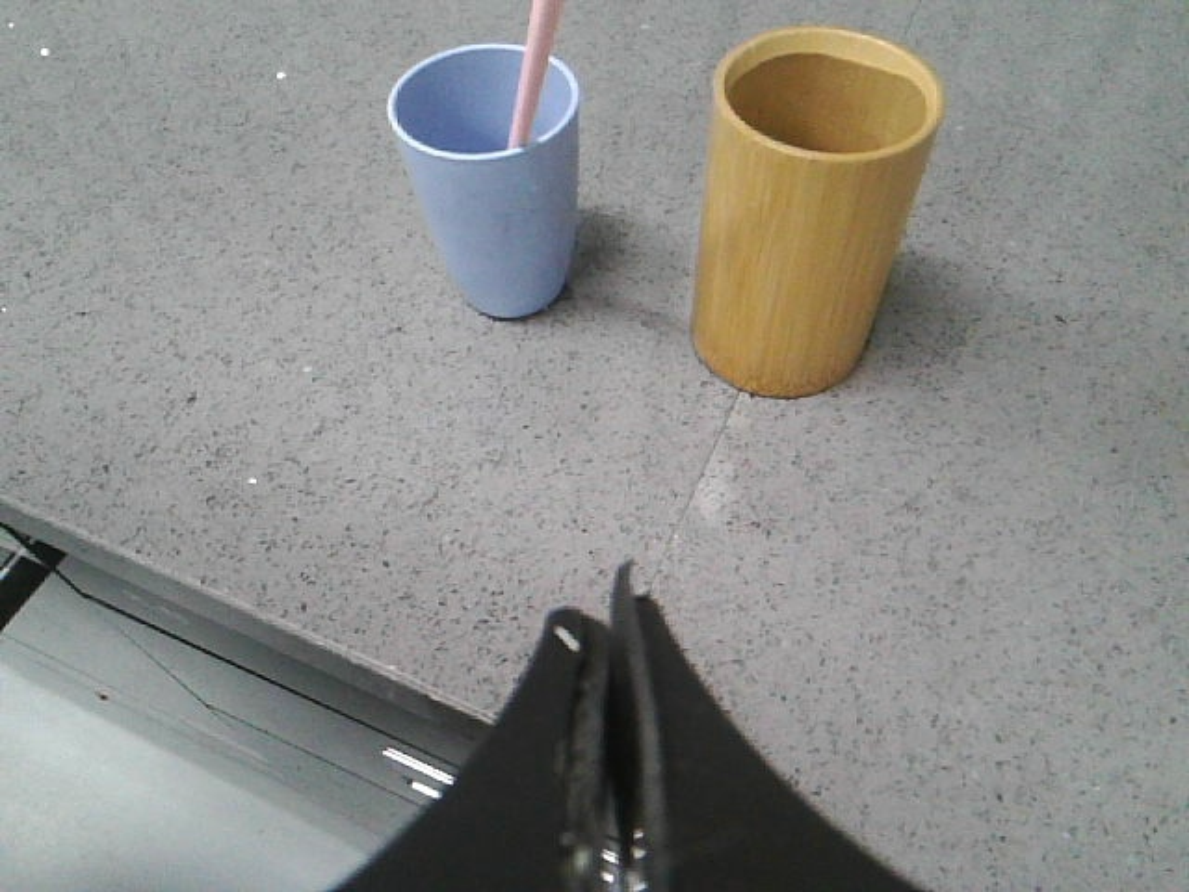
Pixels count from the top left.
1. Looking at the cup at [496, 203], how wide is it? Use a full sentence.
Edge to edge, the cup at [496, 203] spans 2.7 in.
2. Please tell me how long the cup at [496, 203] is. Use a full sentence.
The estimated length of the cup at [496, 203] is 4.7 in.
3. Find the distance between the cup at [496, 203] and the camera. Use a full sentence.
In camera coordinates, the cup at [496, 203] has a depth of 14.7 in.
